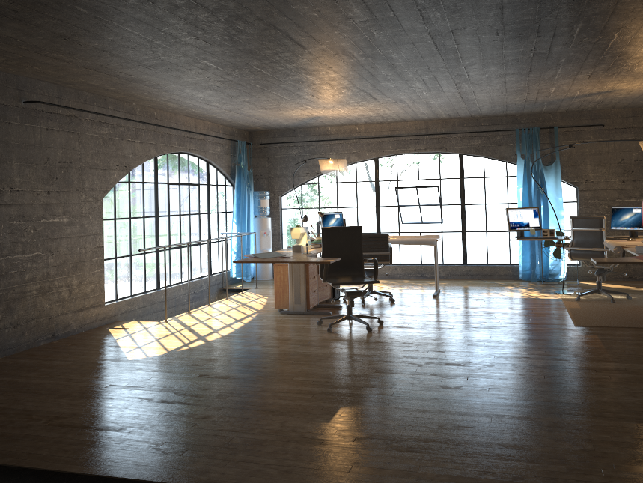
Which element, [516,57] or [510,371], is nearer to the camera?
[510,371]

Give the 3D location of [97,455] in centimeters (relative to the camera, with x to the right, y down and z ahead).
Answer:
(-116, 111, 352)

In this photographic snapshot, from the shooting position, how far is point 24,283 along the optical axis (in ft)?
19.8

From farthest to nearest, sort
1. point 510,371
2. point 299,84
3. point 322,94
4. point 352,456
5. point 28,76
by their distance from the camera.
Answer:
point 322,94
point 299,84
point 28,76
point 510,371
point 352,456

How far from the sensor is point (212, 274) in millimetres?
10001

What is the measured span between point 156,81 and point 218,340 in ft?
8.52

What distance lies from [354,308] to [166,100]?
10.9 ft

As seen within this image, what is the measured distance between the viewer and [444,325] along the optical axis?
6808mm

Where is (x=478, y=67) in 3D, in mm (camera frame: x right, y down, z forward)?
(1500, -1655, 6220)

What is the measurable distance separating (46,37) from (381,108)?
201 inches

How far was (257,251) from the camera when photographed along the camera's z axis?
36.1 ft

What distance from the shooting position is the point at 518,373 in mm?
4950

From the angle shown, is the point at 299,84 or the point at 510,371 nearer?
the point at 510,371

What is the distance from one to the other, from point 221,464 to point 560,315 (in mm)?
4888

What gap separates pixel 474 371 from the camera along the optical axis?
16.5 ft

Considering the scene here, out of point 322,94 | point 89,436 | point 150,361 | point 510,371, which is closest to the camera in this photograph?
point 89,436

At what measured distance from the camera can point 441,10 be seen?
4.22m

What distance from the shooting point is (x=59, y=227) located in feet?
21.3

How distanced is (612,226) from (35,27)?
272 inches

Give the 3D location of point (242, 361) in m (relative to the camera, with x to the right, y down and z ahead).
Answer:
(-0.65, 0.97, 5.49)

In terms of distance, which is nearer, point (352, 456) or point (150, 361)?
point (352, 456)

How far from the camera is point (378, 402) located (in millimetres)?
4329

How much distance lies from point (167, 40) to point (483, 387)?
3334 millimetres
